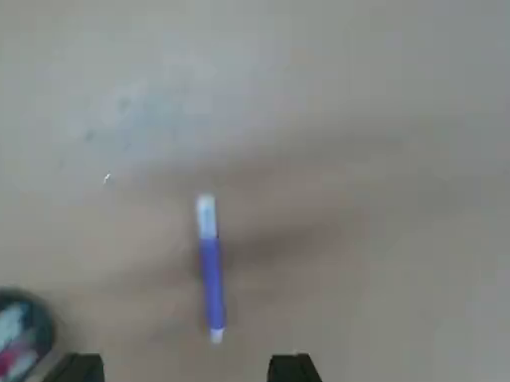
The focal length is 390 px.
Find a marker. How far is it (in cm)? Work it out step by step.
Position in the image: (211, 269)
Edge pixels: (204, 193), (218, 343)
Size in the image = √((218 - 204)² + (343 - 193)²) = 151 px
True size ≈ 14.6 cm
Distance = focal length · true size / size in the image = 390 · 14.6 / 151 = 37.7 cm
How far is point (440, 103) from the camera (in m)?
0.312
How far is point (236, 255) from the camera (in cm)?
34.9
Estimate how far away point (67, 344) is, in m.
0.376
